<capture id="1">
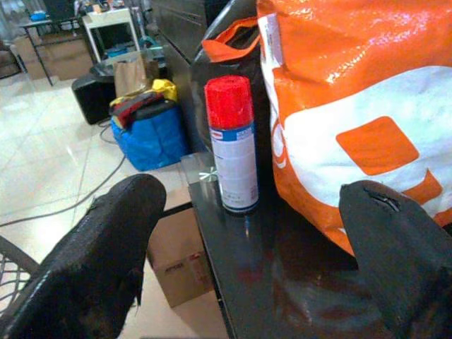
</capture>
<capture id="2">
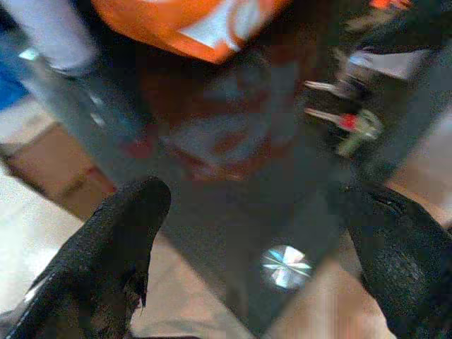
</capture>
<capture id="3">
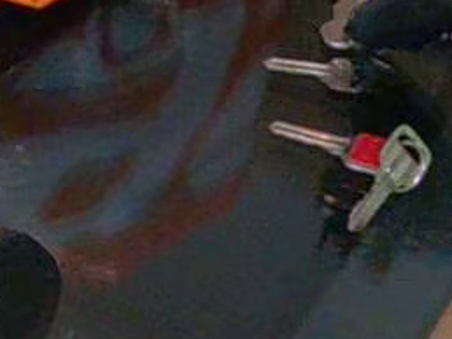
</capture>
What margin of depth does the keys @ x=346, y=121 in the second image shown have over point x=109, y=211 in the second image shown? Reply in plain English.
Just about 17.5 cm.
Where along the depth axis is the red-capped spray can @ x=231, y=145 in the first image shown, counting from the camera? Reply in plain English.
Looks like 37.2 cm.
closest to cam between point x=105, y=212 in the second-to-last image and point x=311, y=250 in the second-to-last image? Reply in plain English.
That's point x=105, y=212 in the second-to-last image.
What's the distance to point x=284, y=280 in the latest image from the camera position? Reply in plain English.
Looks like 26.1 cm.
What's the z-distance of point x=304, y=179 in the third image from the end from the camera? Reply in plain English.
I'd estimate 31.5 cm.
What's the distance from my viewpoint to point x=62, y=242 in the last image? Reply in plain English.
27.0 cm, roughly.
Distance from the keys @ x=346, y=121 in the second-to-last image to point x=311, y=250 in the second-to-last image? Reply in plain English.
Around 11.3 cm, point to point.
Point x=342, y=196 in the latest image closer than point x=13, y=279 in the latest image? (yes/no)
No.
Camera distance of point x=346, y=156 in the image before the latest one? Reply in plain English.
About 25.1 cm from the camera.
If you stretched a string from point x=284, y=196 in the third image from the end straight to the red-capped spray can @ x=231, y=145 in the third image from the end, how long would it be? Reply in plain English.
Just about 10.3 cm.
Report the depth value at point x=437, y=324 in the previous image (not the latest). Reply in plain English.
That's 6.2 cm.
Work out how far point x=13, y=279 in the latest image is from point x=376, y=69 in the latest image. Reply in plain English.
My estimate is 24.7 cm.
